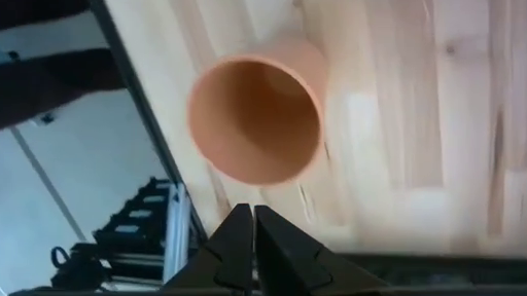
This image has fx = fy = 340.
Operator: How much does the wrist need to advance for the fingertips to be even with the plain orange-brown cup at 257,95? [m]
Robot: 0.19
